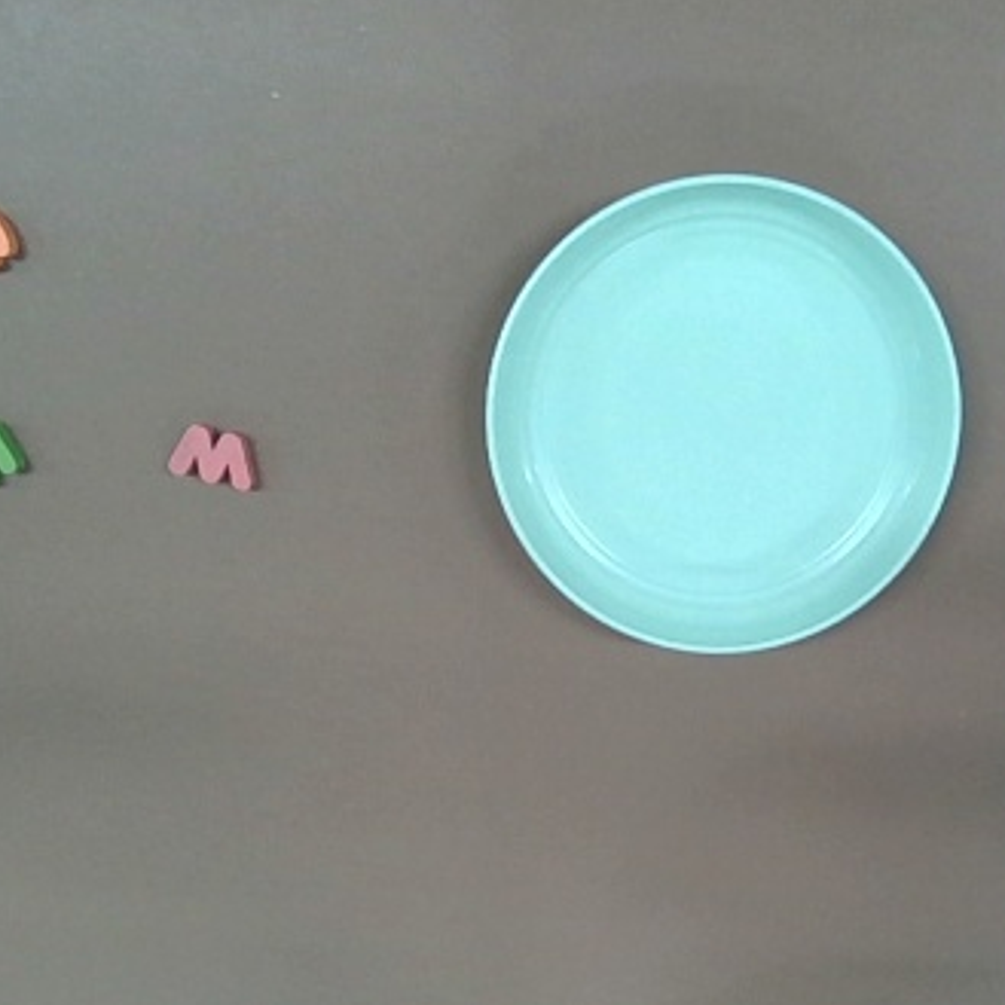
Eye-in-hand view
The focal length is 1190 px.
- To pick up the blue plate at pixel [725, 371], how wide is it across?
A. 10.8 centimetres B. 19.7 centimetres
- B
